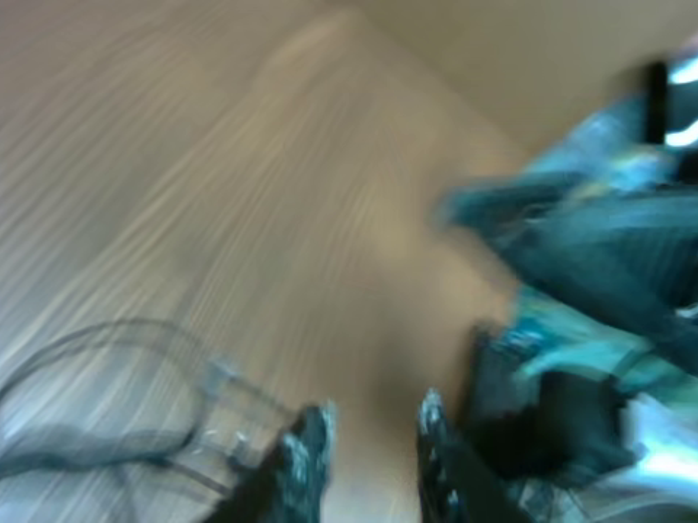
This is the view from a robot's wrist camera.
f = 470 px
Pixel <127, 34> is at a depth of 48.8 cm.
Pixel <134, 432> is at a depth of 33.6 cm.
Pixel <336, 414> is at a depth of 41.7 cm.
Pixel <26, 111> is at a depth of 40.1 cm.
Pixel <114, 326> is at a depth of 36.0 cm.
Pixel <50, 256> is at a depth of 36.0 cm.
